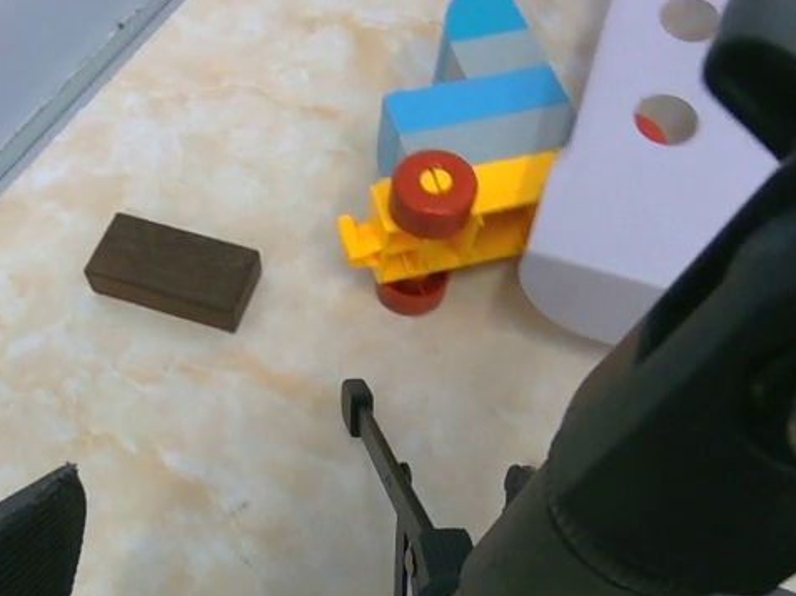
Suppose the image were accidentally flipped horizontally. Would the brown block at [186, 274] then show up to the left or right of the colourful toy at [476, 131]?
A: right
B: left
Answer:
A
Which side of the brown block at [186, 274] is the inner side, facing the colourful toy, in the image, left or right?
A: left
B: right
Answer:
B
